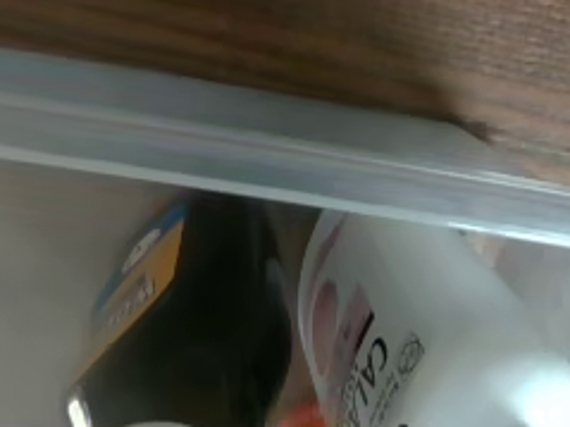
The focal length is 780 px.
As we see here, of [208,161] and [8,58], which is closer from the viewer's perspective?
[208,161]

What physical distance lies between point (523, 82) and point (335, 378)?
4.07 inches

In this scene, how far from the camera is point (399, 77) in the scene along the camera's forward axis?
20.0 cm

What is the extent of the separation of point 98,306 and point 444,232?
9.3 centimetres

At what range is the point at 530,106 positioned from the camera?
20.6 cm

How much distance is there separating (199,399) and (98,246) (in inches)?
3.82

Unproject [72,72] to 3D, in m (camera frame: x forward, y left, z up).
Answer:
(0.190, 0.054, 0.035)

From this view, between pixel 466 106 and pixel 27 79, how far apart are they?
0.112m

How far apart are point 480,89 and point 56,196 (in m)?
0.114

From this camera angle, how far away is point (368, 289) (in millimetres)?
138

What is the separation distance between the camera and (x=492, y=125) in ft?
0.678

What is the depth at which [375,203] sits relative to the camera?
0.384 ft

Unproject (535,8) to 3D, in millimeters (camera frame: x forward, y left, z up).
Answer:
(197, -62, 51)

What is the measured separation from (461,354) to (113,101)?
0.362ft

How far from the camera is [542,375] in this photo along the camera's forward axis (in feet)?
0.380

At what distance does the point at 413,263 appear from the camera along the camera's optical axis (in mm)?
136

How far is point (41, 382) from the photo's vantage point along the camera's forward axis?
22.2 centimetres

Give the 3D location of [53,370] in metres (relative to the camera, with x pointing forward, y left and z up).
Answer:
(0.221, 0.068, -0.046)

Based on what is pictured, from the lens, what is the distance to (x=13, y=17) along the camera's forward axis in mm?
187
